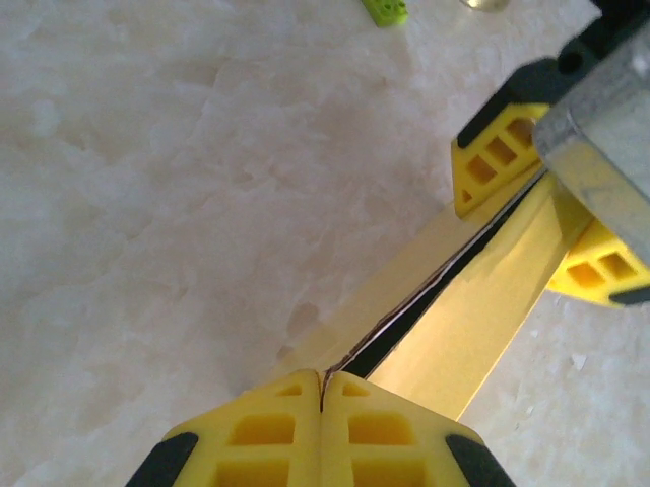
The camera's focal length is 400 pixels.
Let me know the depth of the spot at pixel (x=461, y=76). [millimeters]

approximately 367 millimeters

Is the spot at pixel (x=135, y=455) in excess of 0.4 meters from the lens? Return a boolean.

false

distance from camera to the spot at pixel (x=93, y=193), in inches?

approximately 9.2 inches

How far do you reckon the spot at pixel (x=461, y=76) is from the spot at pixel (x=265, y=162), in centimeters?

approximately 21.6 centimeters

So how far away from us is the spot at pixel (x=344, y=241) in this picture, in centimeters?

approximately 27.4 centimeters

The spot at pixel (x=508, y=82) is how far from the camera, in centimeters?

approximately 12.9 centimeters

